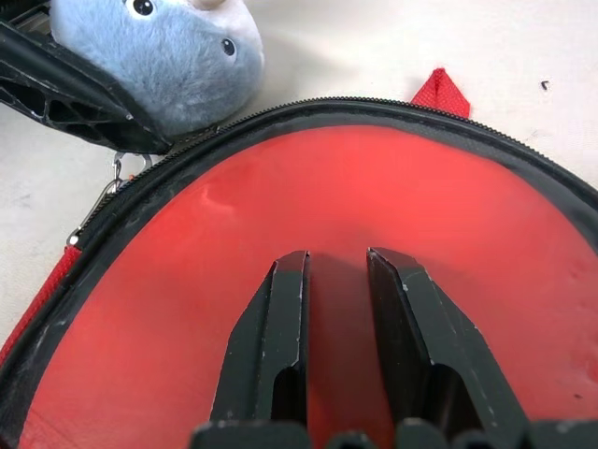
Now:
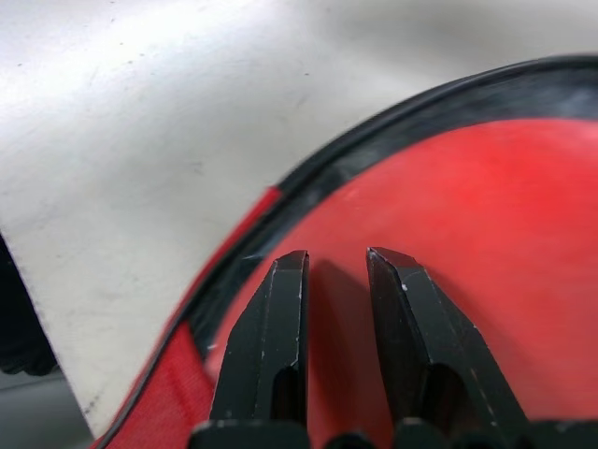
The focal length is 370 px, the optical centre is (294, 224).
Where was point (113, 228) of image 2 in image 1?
out of view
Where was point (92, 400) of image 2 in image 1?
out of view
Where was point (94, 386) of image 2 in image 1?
out of view
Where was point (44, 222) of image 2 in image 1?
out of view
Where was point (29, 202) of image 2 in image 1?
out of view
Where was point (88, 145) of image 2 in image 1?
out of view
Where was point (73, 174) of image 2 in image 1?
out of view
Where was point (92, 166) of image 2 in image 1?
out of view
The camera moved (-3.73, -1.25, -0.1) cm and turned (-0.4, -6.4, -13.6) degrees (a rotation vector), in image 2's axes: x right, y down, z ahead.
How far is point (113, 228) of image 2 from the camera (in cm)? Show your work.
Match in image 1: out of view, so can't triangulate
Estimated depth ~ 14.6 cm
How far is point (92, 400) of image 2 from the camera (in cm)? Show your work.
Match in image 1: out of view, so can't triangulate
Estimated depth ~ 11.3 cm
